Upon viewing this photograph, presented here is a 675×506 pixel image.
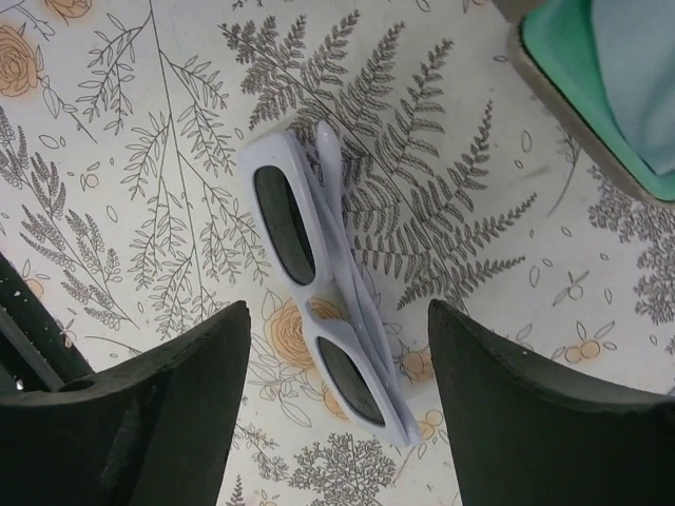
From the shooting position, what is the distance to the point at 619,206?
174 millimetres

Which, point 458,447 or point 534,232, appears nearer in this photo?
point 458,447

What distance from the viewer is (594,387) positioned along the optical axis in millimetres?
71

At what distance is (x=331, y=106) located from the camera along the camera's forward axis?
16.9cm

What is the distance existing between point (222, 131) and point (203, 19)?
0.140ft

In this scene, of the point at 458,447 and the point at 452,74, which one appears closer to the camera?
the point at 458,447

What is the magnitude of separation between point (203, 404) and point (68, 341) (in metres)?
0.160

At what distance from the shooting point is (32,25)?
16.6cm

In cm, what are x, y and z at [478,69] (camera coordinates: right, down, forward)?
(5.4, -7.4, 16.1)

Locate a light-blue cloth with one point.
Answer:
(638,74)

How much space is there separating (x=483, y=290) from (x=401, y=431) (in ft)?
0.237

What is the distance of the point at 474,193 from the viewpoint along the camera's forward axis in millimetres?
176

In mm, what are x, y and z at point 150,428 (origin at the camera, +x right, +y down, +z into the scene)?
(-34, 30, 72)

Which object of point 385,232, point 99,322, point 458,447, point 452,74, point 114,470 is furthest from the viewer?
point 99,322

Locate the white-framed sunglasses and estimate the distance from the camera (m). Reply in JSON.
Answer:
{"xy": [317, 286], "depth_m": 0.169}

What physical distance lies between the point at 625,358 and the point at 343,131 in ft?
0.560

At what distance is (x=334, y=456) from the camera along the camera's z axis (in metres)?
0.224

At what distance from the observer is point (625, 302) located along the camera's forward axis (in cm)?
18.7

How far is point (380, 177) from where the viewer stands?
176 millimetres
